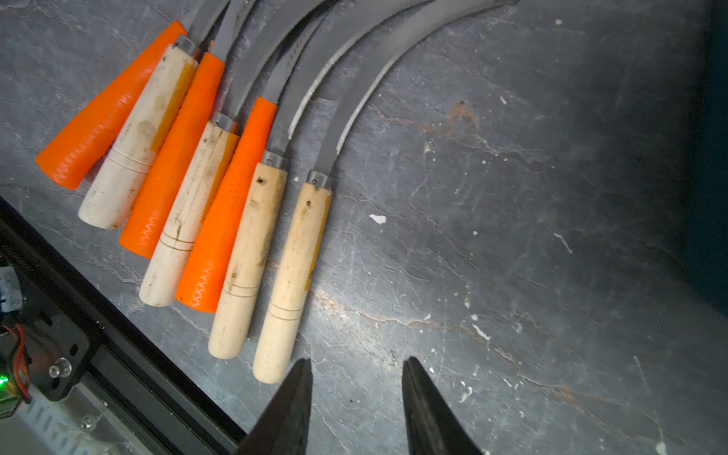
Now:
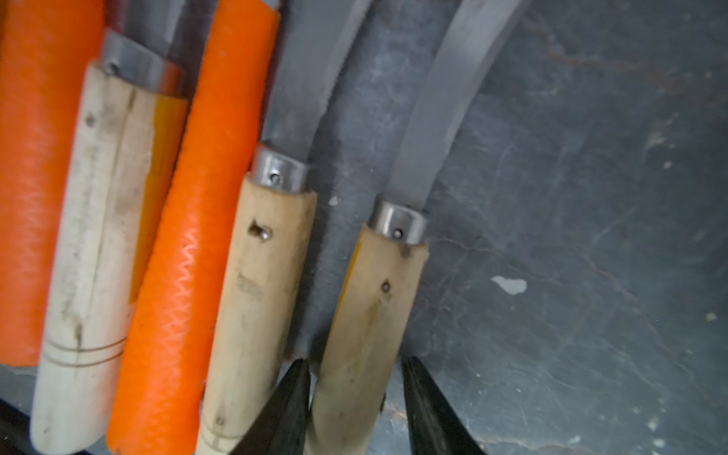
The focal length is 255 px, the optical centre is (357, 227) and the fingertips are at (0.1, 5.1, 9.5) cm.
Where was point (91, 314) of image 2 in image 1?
[186, 221]
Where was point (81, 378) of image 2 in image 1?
[173, 256]
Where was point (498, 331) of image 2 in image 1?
[376, 245]
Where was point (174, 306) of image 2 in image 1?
[221, 219]
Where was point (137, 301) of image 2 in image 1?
[205, 219]
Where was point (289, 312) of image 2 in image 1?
[271, 223]
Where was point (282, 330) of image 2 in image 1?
[267, 231]
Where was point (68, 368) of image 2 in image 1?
[169, 248]
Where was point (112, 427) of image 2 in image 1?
[179, 288]
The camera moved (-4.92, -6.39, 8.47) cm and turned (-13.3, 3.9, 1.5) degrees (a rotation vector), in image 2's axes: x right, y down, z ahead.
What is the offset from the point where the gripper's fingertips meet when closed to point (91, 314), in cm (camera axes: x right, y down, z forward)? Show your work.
Match in image 1: (186, 221)
Lens distortion: small
With the camera's turn undone = (186, 221) rotated by (13.3, -3.9, -1.5) degrees = (152, 164)
Shift in y = 164 - 314 = -150 px
Pixels from centre = 164 - 227 = -63 px
Depth = (focal length × move down - pixels from centre × move ahead) / shift = (255 × (-6.39) - (-63) × 8.47) / (-150) = (-1629.45 - (-533.61)) / (-150) = -1095.84 / (-150) = 7.3 cm
Right of the camera = (x - centre x) × depth / focal length = (91 - 357) × 7.3 / 255 = -7.6 cm
Down from the camera = (y - centre y) × depth / focal length = (314 - 227) × 7.3 / 255 = 2.5 cm
Offset = (right, down, depth) - fingertips = (-7.6, 2.5, 7.3) - (0.1, 5.1, 9.5) = (-7.7, -2.6, -2.2) cm
Between the fingers? no
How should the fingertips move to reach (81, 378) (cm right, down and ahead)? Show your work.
Match in image 1: (173, 256)
Lens distortion: small
With the camera's turn undone = (173, 256) rotated by (13.3, -3.9, -1.5) degrees = (146, 202)
Shift in y = 202 - 378 = -176 px
Pixels from centre = 202 - 227 = -25 px
Depth = (focal length × move down - pixels from centre × move ahead) / shift = (255 × (-6.39) - (-25) × 8.47) / (-176) = (-1629.45 - (-211.75)) / (-176) = -1417.7 / (-176) = 8.1 cm
Right of the camera ≈ -8.8 cm
Down from the camera ≈ 4.5 cm
Offset = (right, down, depth) - fingertips = (-8.8, 4.5, 8.1) - (0.1, 5.1, 9.5) = (-8.9, -0.6, -1.4) cm
Between the fingers? no
